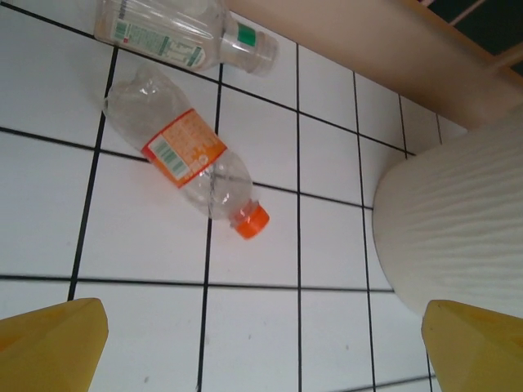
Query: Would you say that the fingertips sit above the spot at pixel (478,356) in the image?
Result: yes
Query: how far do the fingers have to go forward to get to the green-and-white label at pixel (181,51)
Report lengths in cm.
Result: 24 centimeters
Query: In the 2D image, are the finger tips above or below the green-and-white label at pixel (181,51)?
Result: below
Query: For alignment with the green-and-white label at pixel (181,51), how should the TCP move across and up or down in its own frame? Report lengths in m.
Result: left: 0.07 meters, up: 0.06 meters
